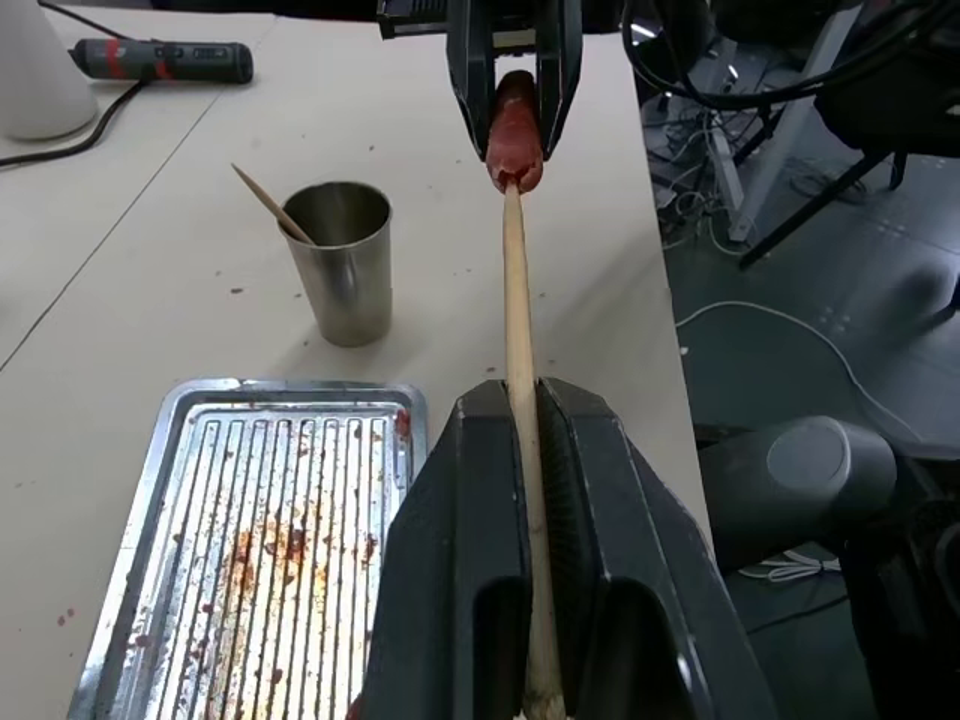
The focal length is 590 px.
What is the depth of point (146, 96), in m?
0.559
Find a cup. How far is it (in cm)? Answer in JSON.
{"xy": [345, 216], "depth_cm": 33.8}
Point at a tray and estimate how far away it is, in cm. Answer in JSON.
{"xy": [242, 600], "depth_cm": 25.2}
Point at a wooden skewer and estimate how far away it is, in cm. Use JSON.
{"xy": [545, 690], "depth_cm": 6.7}
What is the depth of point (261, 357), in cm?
34.5
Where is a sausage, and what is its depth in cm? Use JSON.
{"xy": [515, 150], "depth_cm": 16.1}
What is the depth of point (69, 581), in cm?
25.7
